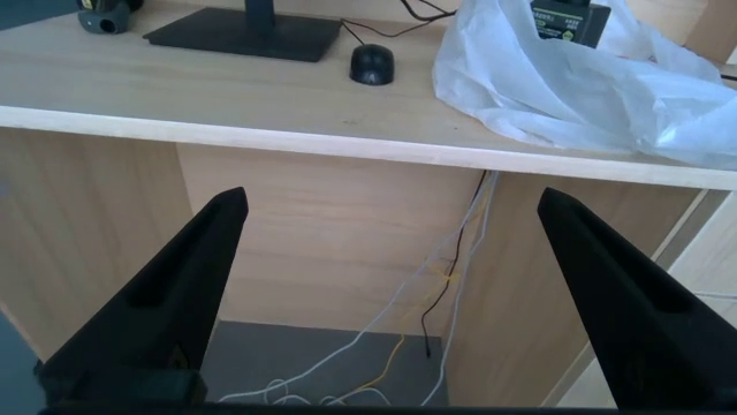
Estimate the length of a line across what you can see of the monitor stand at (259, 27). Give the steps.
True span: about 21.9 cm
Edges: (181, 19), (336, 36)
Apparent span = sqrt((336 - 181)^2 + (36 - 19)^2) = 156 px
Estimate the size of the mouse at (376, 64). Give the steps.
True span: about 4.6 cm
Edges: (351, 64), (394, 64)
Apparent span = 394 - 351 = 43 px
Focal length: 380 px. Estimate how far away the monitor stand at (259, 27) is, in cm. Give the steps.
Distance = focal length * true span / apparent span = 380 * 21.9 / 156 = 53.3 cm
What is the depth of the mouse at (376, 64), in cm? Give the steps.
Distance = focal length * true span / apparent span = 380 * 4.6 / 43 = 40.7 cm
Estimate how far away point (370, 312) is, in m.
1.130
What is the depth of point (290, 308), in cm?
114.7
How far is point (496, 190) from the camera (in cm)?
78.7
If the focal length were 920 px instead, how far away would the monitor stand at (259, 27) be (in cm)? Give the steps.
Distance = focal length * true span / apparent span = 920 * 21.9 / 156 = 129.2 cm
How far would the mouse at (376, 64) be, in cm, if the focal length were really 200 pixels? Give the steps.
Distance = focal length * true span / apparent span = 200 * 4.6 / 43 = 21.4 cm
